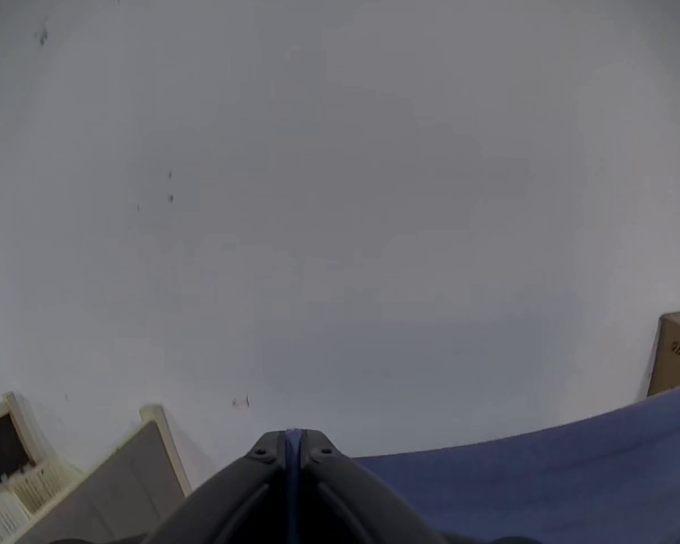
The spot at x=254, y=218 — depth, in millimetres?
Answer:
694mm
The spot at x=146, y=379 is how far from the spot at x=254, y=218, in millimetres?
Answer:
551mm
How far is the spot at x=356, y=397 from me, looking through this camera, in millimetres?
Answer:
722mm
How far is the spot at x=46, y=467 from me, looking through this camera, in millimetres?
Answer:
827mm
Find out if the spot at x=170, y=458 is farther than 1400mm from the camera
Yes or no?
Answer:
no
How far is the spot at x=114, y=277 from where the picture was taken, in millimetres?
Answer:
730mm
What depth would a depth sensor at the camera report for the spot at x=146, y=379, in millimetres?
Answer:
753mm
